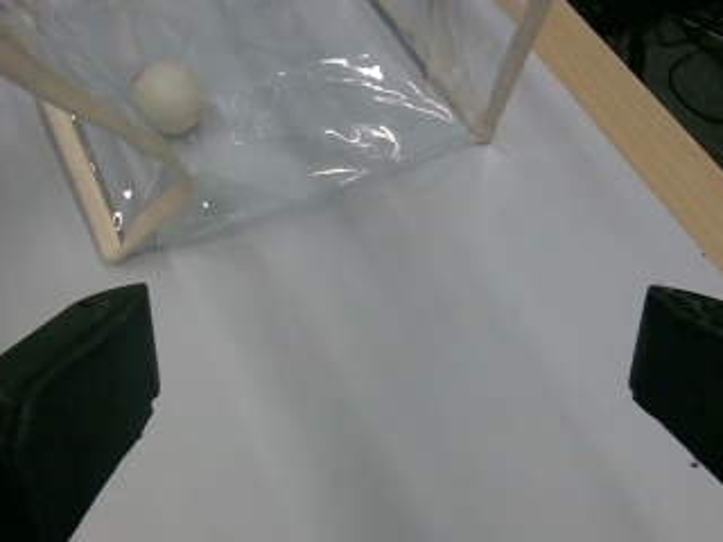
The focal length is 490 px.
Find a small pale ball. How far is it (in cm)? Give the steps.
Location: (170, 98)
Endpoints: (143, 72), (196, 124)
Size in the image = √((196 - 143)² + (124 - 72)²) = 74 px
True size ≈ 4.2 cm
Distance from the camera = focal length × true size / size in the image = 490 × 4.2 / 74 = 27.8 cm
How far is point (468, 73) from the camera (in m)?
0.352
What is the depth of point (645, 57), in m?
1.383
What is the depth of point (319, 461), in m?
0.228
